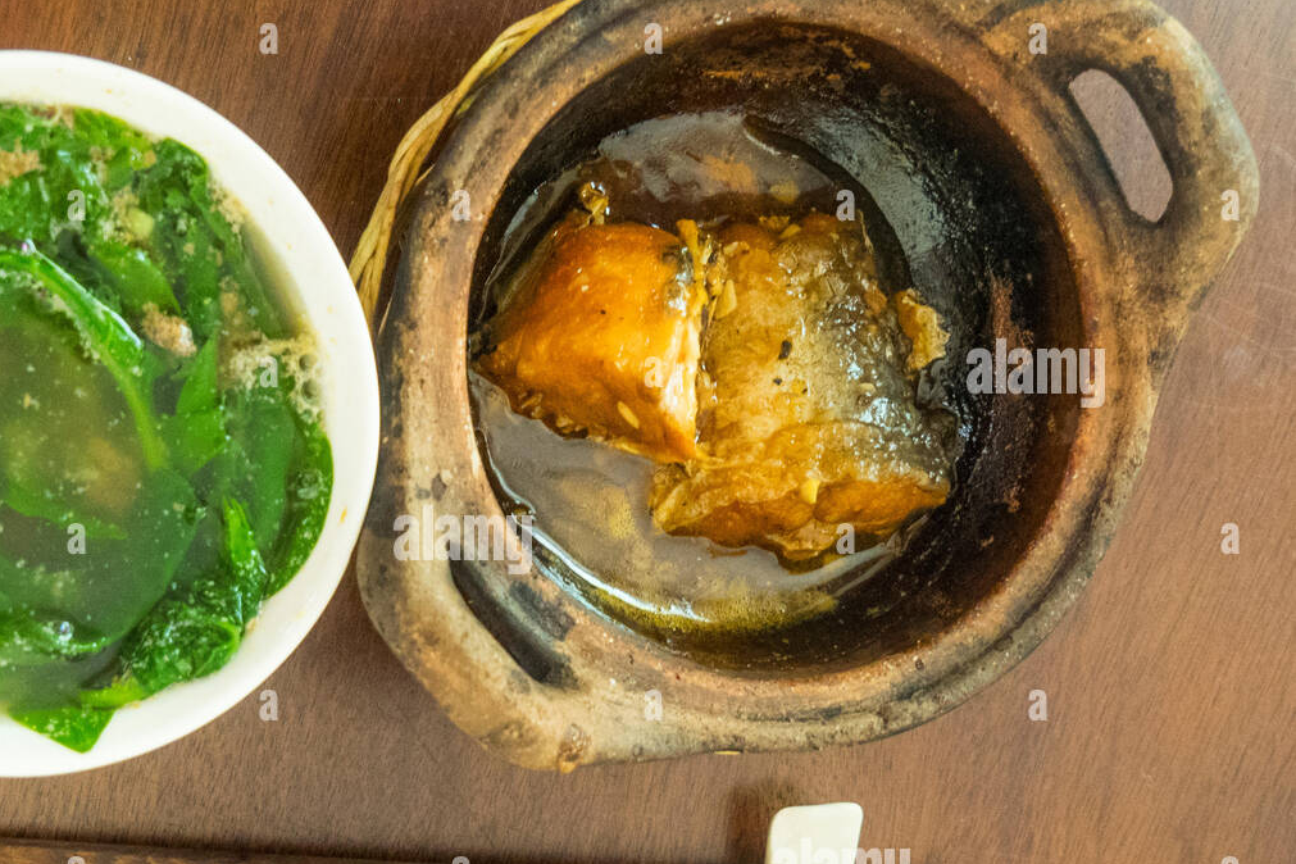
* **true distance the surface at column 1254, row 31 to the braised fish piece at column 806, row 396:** 13.0 cm.
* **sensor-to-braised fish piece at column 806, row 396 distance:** 32.4 cm.
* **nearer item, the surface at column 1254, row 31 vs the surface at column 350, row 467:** The surface at column 350, row 467.
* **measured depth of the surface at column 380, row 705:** 34.8 cm.
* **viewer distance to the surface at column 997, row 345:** 33.0 cm.
